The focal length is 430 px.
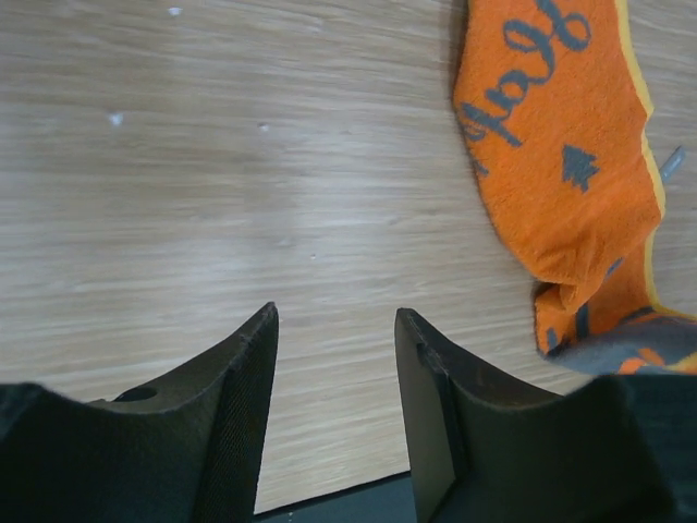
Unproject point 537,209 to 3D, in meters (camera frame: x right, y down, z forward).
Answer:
(0.124, -0.036, 0.282)

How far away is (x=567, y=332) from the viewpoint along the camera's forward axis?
35.5 centimetres

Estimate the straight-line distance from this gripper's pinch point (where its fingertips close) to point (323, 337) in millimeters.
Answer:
126

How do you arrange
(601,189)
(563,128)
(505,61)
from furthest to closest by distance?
(601,189)
(563,128)
(505,61)

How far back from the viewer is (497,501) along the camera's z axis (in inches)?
2.49

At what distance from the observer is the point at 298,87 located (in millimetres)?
212

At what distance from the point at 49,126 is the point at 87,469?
18.7 cm

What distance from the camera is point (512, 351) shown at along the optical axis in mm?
351

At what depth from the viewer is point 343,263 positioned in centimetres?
25.8

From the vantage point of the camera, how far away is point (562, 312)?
332mm

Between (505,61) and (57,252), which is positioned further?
(505,61)

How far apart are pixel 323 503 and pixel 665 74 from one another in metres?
0.41

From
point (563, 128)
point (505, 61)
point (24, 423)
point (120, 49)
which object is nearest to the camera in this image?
point (24, 423)

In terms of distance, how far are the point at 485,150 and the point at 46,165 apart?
0.23 meters

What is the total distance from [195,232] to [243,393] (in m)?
0.14

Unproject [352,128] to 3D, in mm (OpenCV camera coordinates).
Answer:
(1, -73, 230)

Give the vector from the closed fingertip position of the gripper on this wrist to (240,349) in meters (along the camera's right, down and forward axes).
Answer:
(-0.023, 0.002, -0.048)

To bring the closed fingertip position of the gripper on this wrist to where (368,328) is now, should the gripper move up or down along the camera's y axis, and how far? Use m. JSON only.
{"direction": "down", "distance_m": 0.025}

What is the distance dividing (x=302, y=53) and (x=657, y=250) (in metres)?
0.36

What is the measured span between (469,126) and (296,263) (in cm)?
12.8

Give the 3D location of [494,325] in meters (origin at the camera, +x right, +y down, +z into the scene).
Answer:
(0.113, 0.048, 0.331)

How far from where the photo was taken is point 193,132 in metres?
0.20

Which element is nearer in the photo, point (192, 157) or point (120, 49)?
point (120, 49)

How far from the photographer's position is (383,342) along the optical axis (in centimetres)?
29.3

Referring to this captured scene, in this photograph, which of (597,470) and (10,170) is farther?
(10,170)

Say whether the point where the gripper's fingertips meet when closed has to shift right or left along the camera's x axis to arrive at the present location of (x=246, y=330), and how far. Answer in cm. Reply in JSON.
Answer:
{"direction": "left", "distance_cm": 2.5}

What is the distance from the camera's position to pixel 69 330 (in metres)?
0.21
